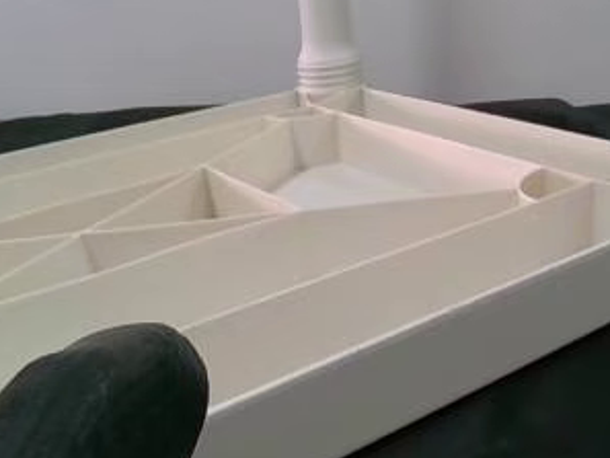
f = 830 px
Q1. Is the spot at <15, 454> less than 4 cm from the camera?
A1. Nope.

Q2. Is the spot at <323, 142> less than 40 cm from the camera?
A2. Nope.

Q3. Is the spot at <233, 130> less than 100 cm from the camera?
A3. Yep.

